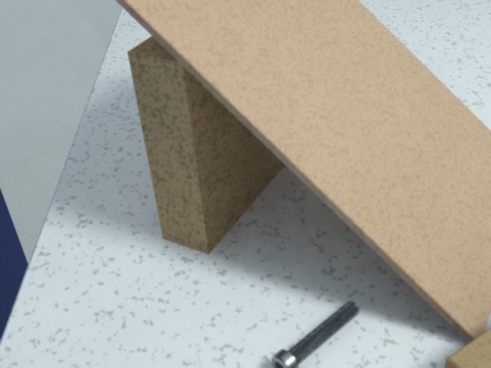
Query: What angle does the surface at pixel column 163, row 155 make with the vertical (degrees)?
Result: 0 degrees.
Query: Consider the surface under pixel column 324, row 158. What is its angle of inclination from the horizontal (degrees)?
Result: 39 degrees.
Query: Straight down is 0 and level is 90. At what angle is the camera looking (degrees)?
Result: 54 degrees.
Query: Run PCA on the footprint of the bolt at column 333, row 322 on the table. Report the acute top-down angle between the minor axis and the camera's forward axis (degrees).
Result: 42 degrees.
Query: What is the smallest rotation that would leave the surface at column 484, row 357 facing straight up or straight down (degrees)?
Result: 0 degrees.
